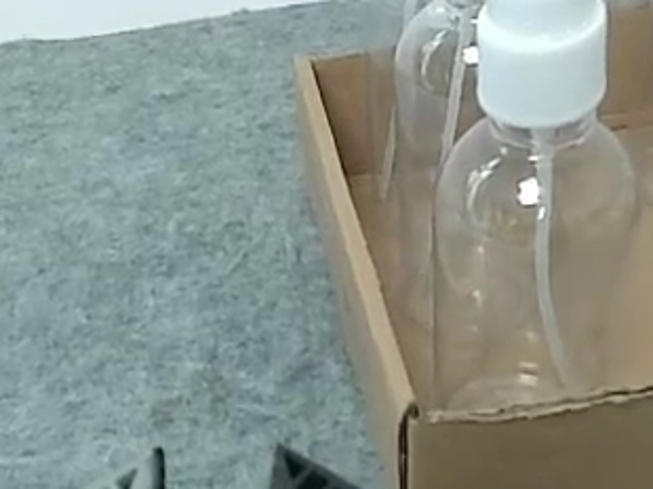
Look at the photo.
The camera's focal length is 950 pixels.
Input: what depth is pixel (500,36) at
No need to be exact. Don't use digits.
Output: twenty centimetres
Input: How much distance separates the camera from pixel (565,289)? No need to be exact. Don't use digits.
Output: twenty-three centimetres
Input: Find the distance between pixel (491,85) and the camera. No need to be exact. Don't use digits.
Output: twenty centimetres
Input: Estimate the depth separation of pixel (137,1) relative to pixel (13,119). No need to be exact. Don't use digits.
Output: eight centimetres
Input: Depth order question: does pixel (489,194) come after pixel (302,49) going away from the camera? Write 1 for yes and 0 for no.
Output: 0
